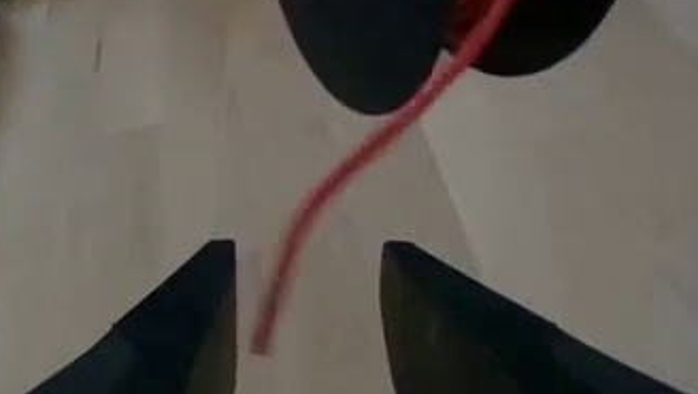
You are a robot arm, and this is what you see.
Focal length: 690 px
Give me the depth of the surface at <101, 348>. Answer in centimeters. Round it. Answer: approx. 7 cm
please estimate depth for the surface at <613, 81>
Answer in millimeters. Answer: approx. 336 mm
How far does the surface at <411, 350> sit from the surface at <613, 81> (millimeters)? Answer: approx. 277 mm
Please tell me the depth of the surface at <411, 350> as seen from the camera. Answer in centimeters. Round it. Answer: approx. 9 cm
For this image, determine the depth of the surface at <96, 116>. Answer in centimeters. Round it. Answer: approx. 38 cm
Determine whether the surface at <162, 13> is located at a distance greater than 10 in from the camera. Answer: yes
